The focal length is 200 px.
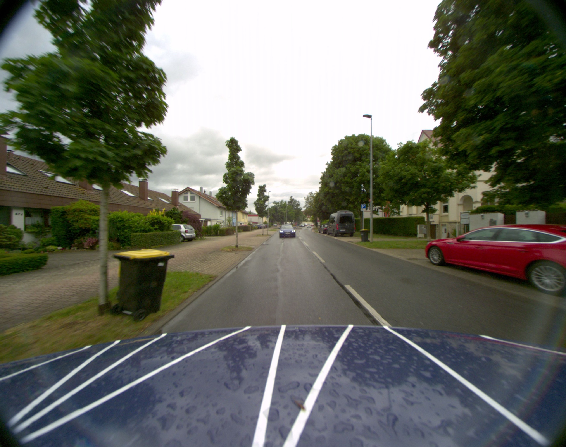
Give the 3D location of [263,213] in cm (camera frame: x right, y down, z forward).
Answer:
(-258, -155, 2516)

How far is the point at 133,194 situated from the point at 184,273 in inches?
775

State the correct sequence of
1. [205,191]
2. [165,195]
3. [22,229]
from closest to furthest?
[22,229] → [165,195] → [205,191]

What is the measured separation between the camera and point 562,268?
143 inches

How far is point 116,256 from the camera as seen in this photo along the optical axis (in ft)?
30.9

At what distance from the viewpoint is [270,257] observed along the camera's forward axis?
9.88 meters

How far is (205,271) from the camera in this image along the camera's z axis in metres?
6.91

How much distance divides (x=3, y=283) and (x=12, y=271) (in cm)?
52

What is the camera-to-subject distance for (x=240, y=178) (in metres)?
10.9

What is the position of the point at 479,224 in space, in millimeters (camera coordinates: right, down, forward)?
(13771, -51, 14009)

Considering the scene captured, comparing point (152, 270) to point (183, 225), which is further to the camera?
point (183, 225)

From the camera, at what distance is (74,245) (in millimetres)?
10889

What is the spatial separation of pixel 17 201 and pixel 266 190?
19620mm

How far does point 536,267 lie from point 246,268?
7539 mm

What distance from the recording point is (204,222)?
32794 mm

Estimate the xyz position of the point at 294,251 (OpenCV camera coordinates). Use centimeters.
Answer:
(64, 150, 1175)

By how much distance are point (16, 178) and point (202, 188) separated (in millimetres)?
28488

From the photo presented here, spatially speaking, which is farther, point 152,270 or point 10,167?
point 10,167

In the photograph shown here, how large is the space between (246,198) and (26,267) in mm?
8454

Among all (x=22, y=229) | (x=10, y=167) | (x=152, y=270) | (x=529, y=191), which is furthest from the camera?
(x=10, y=167)

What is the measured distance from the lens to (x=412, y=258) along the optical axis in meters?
8.74

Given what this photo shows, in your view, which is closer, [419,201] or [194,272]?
[194,272]

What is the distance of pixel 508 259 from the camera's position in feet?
14.9
